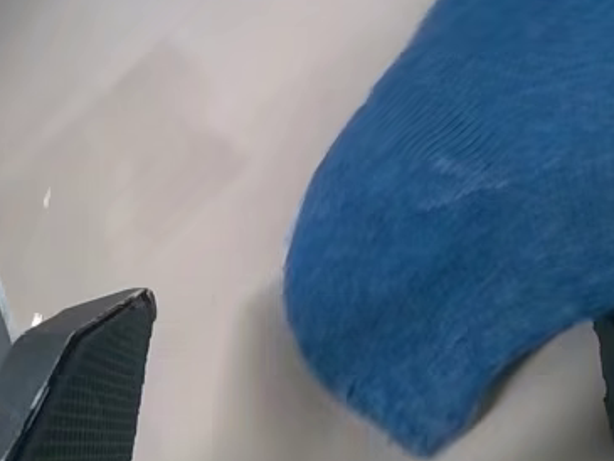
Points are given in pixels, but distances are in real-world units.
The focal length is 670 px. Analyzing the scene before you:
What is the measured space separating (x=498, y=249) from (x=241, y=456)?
2.22 inches

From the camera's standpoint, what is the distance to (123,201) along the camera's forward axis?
0.157 m

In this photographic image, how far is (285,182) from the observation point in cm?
13.7

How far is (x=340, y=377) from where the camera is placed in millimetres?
108

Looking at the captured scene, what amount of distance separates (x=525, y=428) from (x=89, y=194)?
11.4 cm

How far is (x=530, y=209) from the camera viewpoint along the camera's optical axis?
0.322ft

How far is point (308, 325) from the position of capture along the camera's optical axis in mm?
112

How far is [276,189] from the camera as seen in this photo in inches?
5.40

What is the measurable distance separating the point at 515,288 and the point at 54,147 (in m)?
0.130

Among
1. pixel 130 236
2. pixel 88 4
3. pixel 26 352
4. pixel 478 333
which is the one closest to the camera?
pixel 26 352

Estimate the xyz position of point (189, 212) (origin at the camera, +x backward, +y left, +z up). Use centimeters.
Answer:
(-14.6, 2.6, 0.4)

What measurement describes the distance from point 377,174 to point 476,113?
1.9cm

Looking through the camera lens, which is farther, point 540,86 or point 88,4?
point 88,4

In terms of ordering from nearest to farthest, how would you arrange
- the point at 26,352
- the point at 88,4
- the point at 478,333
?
the point at 26,352 → the point at 478,333 → the point at 88,4

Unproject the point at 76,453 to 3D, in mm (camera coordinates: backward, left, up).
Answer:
(-71, 25, -24)

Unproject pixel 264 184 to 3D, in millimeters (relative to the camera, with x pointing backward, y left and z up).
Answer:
(-139, 9, 10)

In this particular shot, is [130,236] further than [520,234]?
Yes

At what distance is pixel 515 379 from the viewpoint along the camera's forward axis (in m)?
0.101

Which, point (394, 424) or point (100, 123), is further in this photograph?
point (100, 123)

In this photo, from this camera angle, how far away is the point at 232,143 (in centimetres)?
14.9

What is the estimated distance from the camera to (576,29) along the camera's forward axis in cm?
11.2

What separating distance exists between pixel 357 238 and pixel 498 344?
0.095 feet

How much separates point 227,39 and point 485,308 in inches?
3.96
